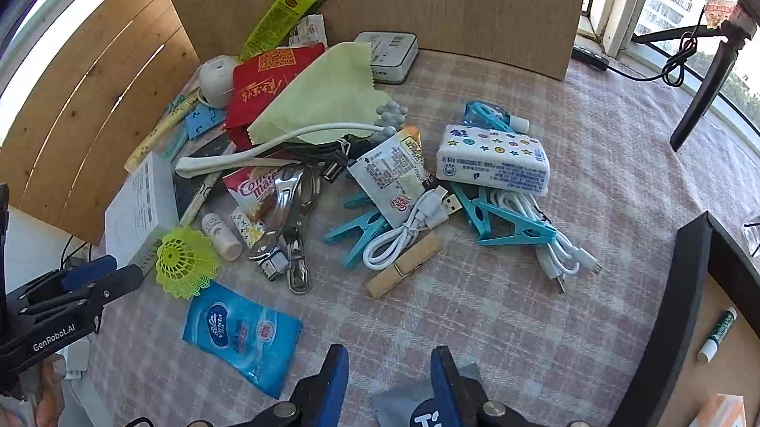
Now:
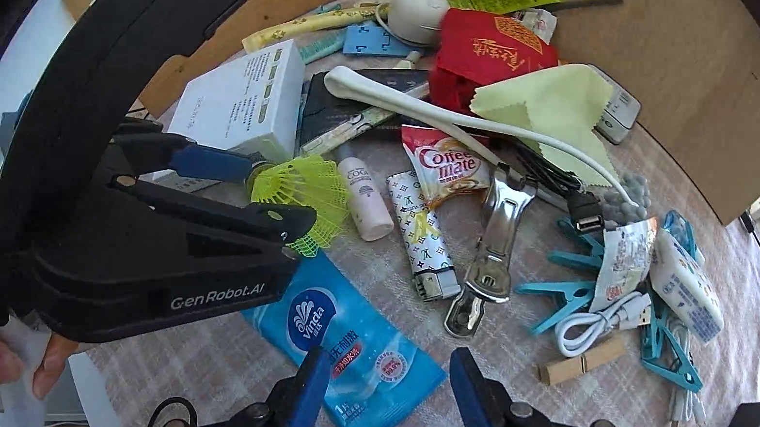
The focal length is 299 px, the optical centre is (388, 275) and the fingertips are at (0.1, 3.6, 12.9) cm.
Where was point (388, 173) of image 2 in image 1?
[233, 210]
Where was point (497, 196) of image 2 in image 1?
[278, 191]
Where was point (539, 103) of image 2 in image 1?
[302, 102]
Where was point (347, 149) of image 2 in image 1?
[203, 210]
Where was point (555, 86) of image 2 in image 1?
[311, 81]
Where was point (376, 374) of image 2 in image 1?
[259, 340]
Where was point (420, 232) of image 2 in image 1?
[254, 239]
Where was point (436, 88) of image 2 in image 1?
[234, 139]
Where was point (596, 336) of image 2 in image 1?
[403, 243]
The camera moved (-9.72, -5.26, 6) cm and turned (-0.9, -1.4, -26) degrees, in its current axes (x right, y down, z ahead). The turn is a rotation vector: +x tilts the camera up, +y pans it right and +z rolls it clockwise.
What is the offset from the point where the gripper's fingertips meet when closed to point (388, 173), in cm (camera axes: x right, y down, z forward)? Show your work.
Same point in image 1: (233, 210)
Lens distortion: too large to triangulate
Estimated depth: about 18.9 cm
Right of the camera: about 0.0 cm
Down from the camera: about -6.7 cm
Offset = (right, down, depth) - fingertips = (0.0, -6.7, 18.9) - (0.1, 3.6, 12.9) = (-0.1, -10.3, 6.0) cm
Between the fingers? no
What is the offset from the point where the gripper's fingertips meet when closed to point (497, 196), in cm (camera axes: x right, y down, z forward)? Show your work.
Same point in image 1: (278, 191)
Lens distortion: too large to triangulate
Estimated depth: about 14.3 cm
Right of the camera: about 5.6 cm
Down from the camera: about -4.0 cm
Offset = (right, down, depth) - fingertips = (5.6, -4.0, 14.3) - (0.1, 3.6, 12.9) = (5.5, -7.6, 1.4) cm
Between the fingers? no
